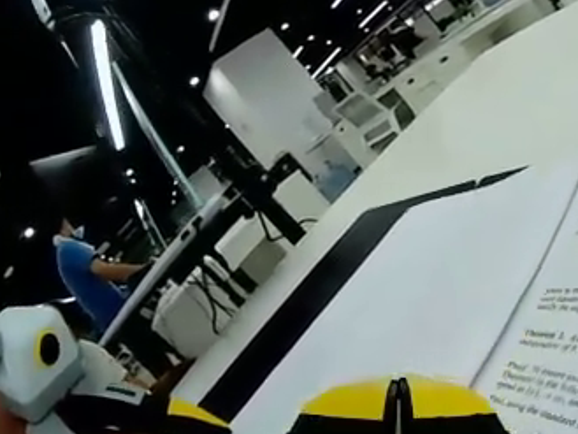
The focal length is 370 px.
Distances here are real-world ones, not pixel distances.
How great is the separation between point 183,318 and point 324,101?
2.891m

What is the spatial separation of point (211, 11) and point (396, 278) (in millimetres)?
4365

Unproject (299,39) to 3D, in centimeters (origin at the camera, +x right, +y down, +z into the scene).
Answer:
(3.4, -264.0, 515.6)

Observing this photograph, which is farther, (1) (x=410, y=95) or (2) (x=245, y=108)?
(2) (x=245, y=108)

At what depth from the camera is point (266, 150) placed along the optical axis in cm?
471.0

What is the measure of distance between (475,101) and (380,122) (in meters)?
2.716

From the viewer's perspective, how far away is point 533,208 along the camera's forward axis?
0.535 ft

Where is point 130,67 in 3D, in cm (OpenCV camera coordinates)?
(-23.1, -19.9, 45.7)

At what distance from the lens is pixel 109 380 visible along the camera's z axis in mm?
260

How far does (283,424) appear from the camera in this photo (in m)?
0.195

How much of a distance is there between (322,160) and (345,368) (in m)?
4.239

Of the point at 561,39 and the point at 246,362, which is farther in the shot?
the point at 561,39

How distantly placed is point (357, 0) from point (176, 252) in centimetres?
569.4

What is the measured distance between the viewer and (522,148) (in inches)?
9.41

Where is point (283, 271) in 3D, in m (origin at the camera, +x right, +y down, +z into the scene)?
(-0.009, 0.075, 0.514)

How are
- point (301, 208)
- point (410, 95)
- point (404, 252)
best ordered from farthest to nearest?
point (410, 95)
point (301, 208)
point (404, 252)

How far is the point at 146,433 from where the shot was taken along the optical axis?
239 mm

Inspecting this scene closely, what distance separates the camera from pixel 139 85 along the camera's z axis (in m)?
0.467

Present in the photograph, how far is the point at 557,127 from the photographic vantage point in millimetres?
218

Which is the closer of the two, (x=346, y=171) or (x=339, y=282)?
(x=339, y=282)

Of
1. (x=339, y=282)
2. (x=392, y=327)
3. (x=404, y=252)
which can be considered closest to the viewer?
(x=392, y=327)

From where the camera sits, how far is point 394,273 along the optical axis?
241mm

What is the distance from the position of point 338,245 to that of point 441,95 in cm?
50.5
